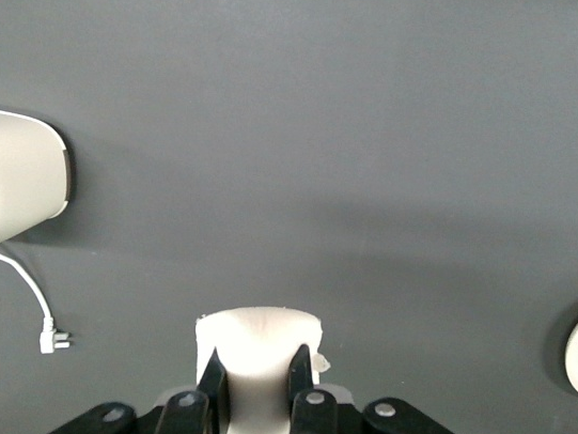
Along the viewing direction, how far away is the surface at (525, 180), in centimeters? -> 53
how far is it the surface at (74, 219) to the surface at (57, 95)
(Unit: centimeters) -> 17
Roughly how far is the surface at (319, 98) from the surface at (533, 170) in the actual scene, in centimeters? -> 29
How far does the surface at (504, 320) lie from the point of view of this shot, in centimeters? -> 60
